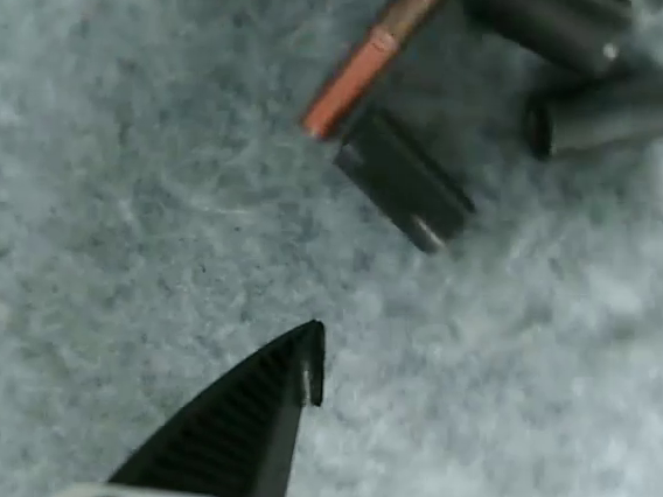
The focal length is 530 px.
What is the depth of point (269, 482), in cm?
8.9
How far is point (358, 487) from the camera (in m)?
0.149
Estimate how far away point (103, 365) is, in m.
0.140
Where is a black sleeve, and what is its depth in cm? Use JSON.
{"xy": [404, 181], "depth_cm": 12.5}
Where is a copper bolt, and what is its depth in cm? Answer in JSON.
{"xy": [381, 41], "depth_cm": 12.4}
